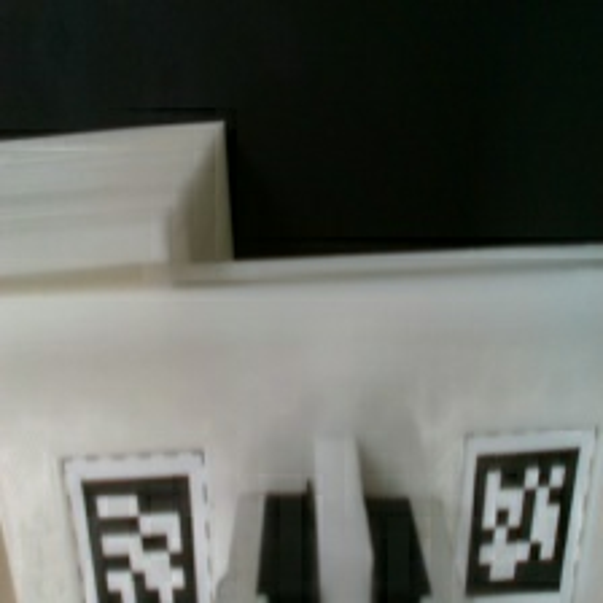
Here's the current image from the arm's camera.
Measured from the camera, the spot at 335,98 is 0.120 m away.
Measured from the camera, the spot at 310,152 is 0.123 m away.
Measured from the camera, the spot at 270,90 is 0.119 m away.
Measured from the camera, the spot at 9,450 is 0.105 m away.
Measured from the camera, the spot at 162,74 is 0.118 m away.
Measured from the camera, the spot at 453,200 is 0.127 m away.
